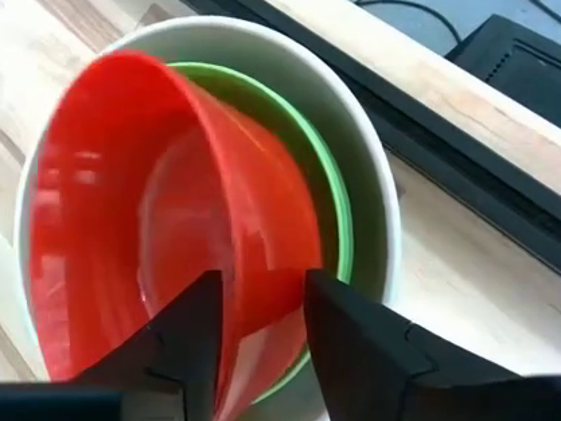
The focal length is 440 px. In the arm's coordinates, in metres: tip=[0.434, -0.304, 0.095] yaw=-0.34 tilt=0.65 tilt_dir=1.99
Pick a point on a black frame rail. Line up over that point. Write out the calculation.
Black frame rail: pixel (489, 180)
Spot straight below the gripper: (273, 296)
Gap right in the picture ≈ 0.053 m
Gap up in the picture ≈ 0.039 m
Picture right, in the arm's axes = (cos(yaw), sin(yaw)) = (cos(-0.34), sin(-0.34)) = (0.943, -0.333)
Picture up, in the arm's axes = (-sin(yaw), cos(yaw)) = (0.333, 0.943)
Move = gap right × picture right + gap up × picture up = 0.053 × (0.943, -0.333) + 0.039 × (0.333, 0.943) = (0.063, 0.019) m
Goal = tip + move = (0.434, -0.304) + (0.063, 0.019) = (0.497, -0.285) m
Length of the move = √(0.063² + 0.019²) = 0.066 m
Lined up before the move (within 0.02 m)? 0.066 ≥ 0.02, so no
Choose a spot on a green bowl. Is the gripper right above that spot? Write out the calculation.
Green bowl: pixel (335, 202)
Spot straight below the gripper: (273, 296)
Gap right in the picture ≈ 0.010 m
Gap up in the picture ≈ 0.026 m
Picture right, in the arm's axes = (cos(yaw), sin(yaw)) = (cos(-0.34), sin(-0.34)) = (0.943, -0.333)
Picture up, in the arm's axes = (-sin(yaw), cos(yaw)) = (0.333, 0.943)
Move = gap right × picture right + gap up × picture up = 0.010 × (0.943, -0.333) + 0.026 × (0.333, 0.943) = (0.018, 0.021) m
Goal = tip + move = (0.434, -0.304) + (0.018, 0.021) = (0.452, -0.283) m
Length of the move = √(0.018² + 0.021²) = 0.028 m
Lined up (within 0.02 m)? 0.028 ≥ 0.02, so no
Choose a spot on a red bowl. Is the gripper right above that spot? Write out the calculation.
Red bowl: pixel (152, 209)
Spot straight below the gripper: (273, 296)
Gap right in the picture ≈ -0.065 m
Gap up in the picture ≈ 0.030 m
Picture right, in the arm's axes = (cos(yaw), sin(yaw)) = (cos(-0.34), sin(-0.34)) = (0.943, -0.333)
Picture up, in the arm's axes = (-sin(yaw), cos(yaw)) = (0.333, 0.943)
Move = gap right × picture right + gap up × picture up = -0.065 × (0.943, -0.333) + 0.030 × (0.333, 0.943) = (-0.051, 0.050) m
Goal = tip + move = (0.434, -0.304) + (-0.051, 0.050) = (0.383, -0.254) m
Length of the move = √((-0.051)² + 0.050²) = 0.071 m
Lined up (within 0.02 m)? 0.071 ≥ 0.02, so no
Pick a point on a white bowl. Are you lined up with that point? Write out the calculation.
White bowl: pixel (373, 182)
Spot straight below the gripper: (273, 296)
Gap right in the picture ≈ 0.022 m
Gap up in the picture ≈ 0.031 m
Picture right, in the arm's axes = (cos(yaw), sin(yaw)) = (cos(-0.34), sin(-0.34)) = (0.943, -0.333)
Picture up, in the arm's axes = (-sin(yaw), cos(yaw)) = (0.333, 0.943)
Move = gap right × picture right + gap up × picture up = 0.022 × (0.943, -0.333) + 0.031 × (0.333, 0.943) = (0.031, 0.022) m
Goal = tip + move = (0.434, -0.304) + (0.031, 0.022) = (0.465, -0.282) m
Length of the move = √(0.031² + 0.022²) = 0.038 m
Lined up (within 0.02 m)? 0.038 ≥ 0.02, so no
